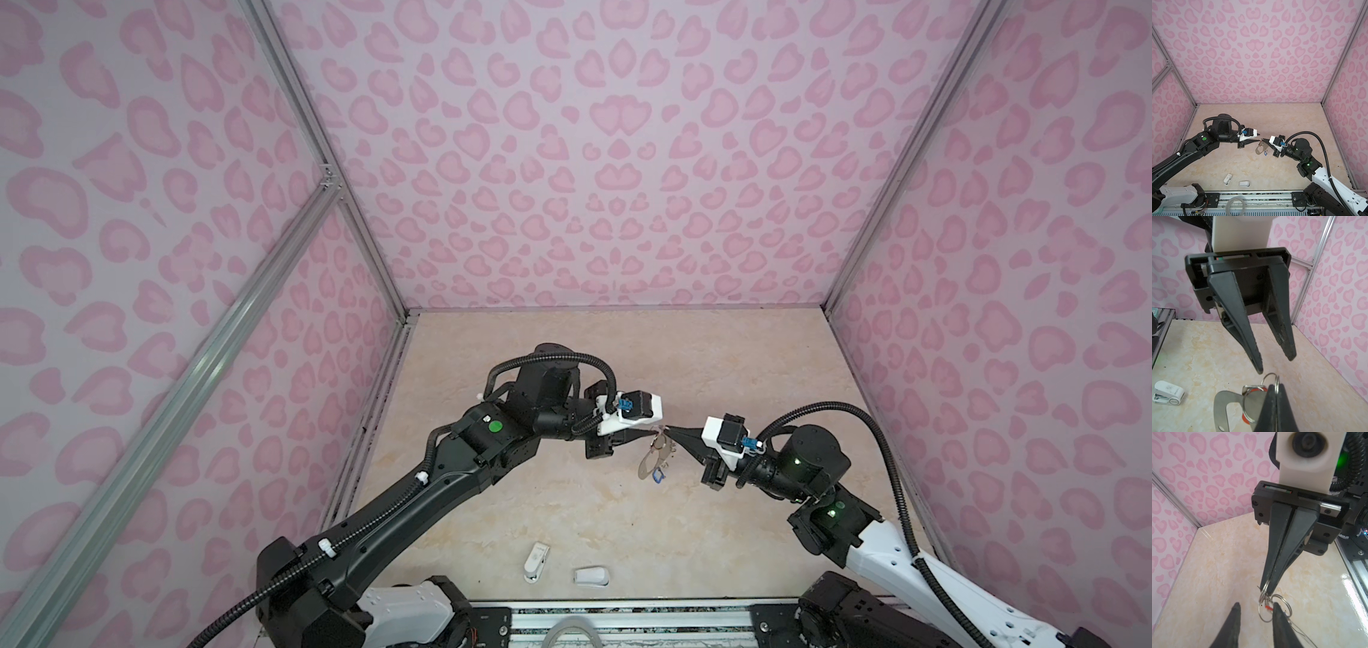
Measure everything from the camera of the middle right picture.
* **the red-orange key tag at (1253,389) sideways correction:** 1.7 centimeters left
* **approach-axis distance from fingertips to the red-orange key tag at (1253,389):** 1.0 centimeters
